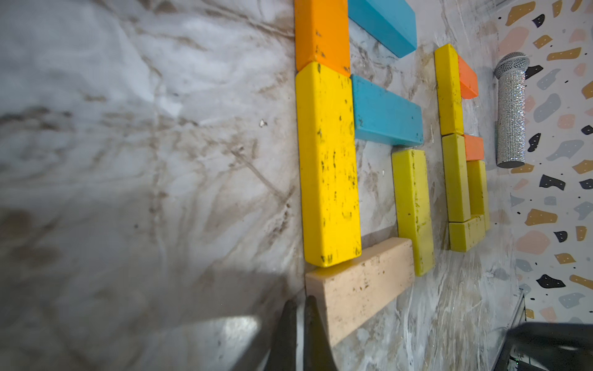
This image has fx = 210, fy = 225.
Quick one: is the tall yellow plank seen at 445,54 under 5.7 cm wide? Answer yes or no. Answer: Yes
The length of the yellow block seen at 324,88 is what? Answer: Roughly 8.9 cm.
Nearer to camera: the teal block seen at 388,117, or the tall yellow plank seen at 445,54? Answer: the teal block
